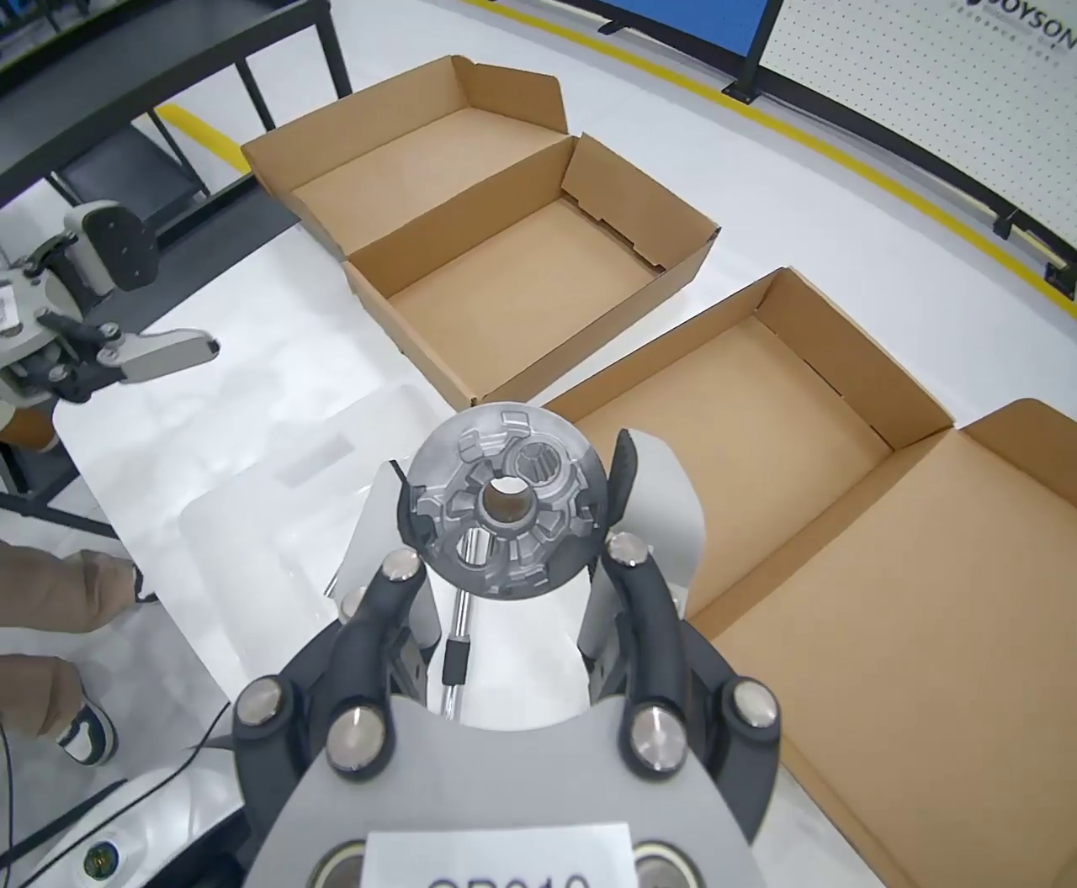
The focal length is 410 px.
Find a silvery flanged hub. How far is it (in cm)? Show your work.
Position in the image: (506, 482)
Endpoints: (507, 403), (507, 599)
Span in pixels = 599 - 403 = 196 px
Real span ≈ 5.3 cm
Distance from the camera = focal length · real span / span in pixels = 410 · 5.3 / 196 = 11.1 cm
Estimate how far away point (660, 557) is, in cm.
9.3
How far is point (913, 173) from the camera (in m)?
1.178
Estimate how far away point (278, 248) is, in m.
0.499
